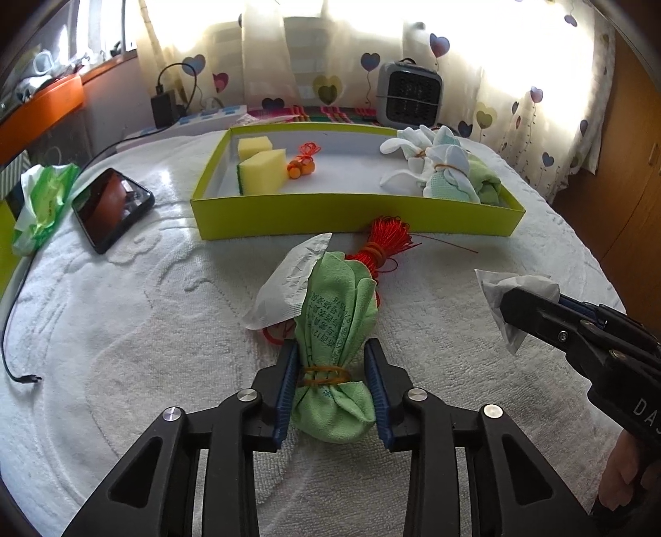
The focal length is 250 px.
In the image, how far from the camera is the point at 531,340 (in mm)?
136

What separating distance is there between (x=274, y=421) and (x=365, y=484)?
6.0 cm

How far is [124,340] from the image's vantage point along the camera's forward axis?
115 mm

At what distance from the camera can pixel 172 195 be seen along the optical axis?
0.198m

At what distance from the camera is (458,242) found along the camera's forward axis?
189mm

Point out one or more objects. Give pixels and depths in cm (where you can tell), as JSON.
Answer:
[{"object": "yellow-green tray", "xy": [351, 215], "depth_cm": 16.4}, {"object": "red cord hank", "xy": [381, 244]}, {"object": "phone", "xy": [111, 206]}, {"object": "white packet", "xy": [288, 281], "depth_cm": 11.2}, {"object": "grey heater", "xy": [408, 95], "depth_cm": 33.2}, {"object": "small orange ornament", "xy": [303, 165], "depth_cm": 20.5}]

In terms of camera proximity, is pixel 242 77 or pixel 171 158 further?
pixel 242 77

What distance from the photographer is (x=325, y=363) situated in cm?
10.6

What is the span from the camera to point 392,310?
0.146 meters

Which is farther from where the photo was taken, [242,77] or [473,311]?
[242,77]

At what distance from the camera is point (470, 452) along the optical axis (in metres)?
0.058

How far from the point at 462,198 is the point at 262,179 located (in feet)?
0.508

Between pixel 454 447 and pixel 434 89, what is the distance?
1.576 feet

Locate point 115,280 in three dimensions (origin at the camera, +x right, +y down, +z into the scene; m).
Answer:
(-0.158, -0.001, 0.139)

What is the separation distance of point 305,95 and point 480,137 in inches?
18.76

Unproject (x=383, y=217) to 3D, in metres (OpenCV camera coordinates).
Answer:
(0.035, -0.041, 0.159)

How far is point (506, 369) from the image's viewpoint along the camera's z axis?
0.404 feet
